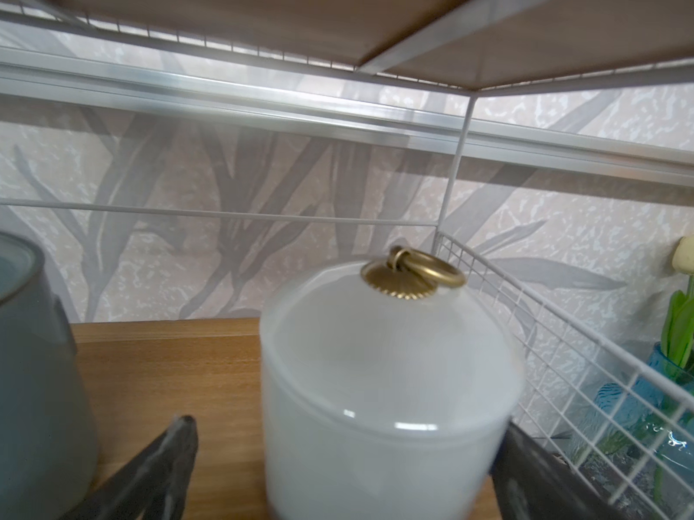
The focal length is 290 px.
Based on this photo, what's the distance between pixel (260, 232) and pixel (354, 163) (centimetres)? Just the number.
12.0
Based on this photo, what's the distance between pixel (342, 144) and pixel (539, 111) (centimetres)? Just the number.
19.8
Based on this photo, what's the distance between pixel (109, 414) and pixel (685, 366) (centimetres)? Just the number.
54.3
